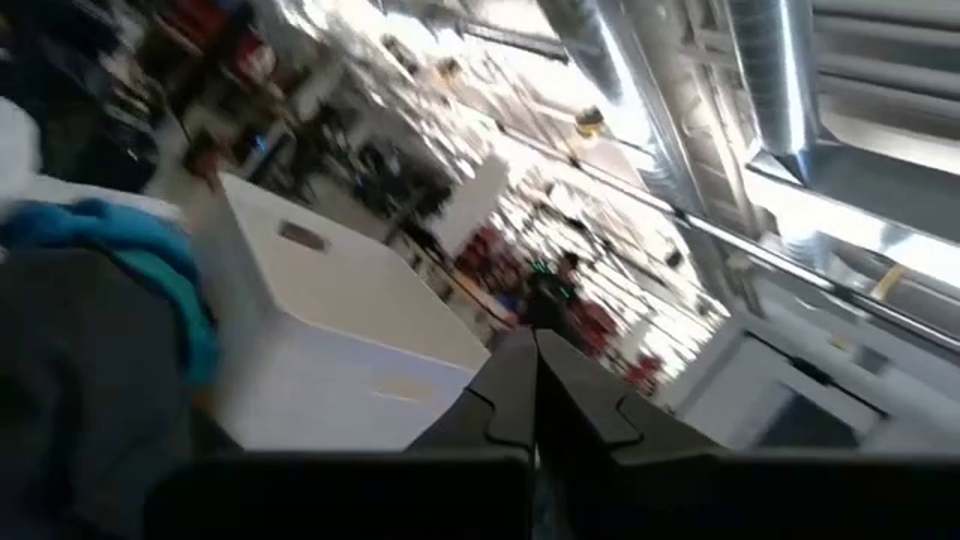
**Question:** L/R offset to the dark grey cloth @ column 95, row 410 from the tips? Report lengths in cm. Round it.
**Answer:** 25 centimeters left

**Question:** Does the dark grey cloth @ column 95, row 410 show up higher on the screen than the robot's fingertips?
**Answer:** no

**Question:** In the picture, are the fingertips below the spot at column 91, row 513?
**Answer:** no

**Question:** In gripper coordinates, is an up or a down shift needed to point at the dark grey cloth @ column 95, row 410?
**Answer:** down

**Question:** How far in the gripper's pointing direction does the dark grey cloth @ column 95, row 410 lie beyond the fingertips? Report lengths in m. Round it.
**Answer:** 0.15 meters

